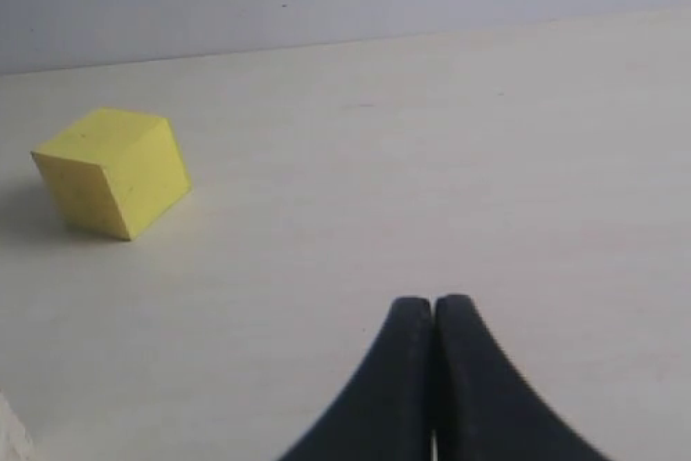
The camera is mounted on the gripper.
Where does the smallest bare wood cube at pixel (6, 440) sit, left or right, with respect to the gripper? left
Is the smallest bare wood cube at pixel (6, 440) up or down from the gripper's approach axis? down
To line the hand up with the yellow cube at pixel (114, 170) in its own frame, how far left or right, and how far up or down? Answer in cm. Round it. 19 cm to the left / 8 cm down
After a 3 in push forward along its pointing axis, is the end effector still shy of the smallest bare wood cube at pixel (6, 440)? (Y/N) Y
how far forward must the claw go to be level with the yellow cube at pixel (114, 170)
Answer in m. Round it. 0.29 m
